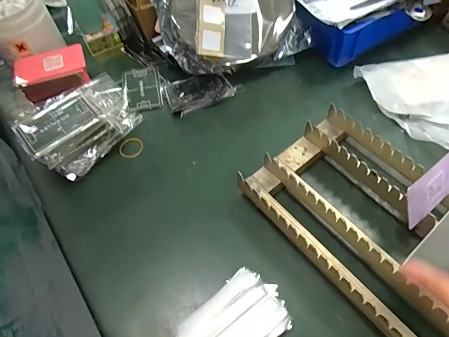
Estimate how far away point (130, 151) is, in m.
0.443
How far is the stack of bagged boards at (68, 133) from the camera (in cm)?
42.4
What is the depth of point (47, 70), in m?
0.450
